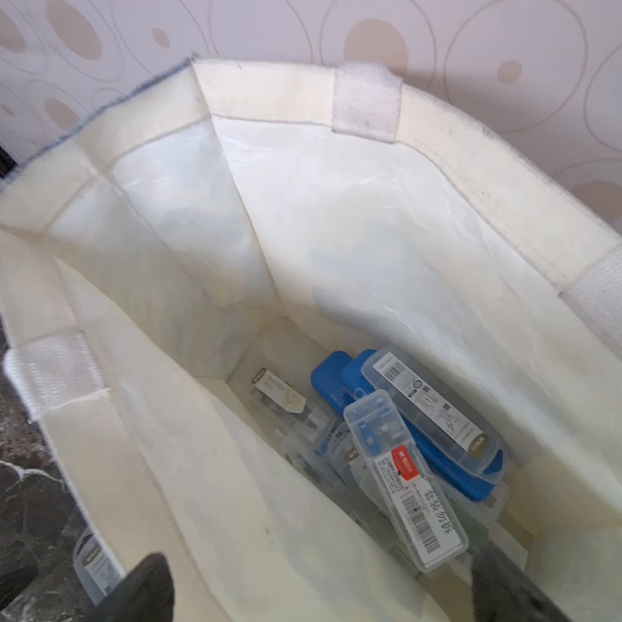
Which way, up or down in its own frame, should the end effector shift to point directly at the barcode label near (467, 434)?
Down
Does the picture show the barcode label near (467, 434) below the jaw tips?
No
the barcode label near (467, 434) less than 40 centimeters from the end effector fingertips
Yes
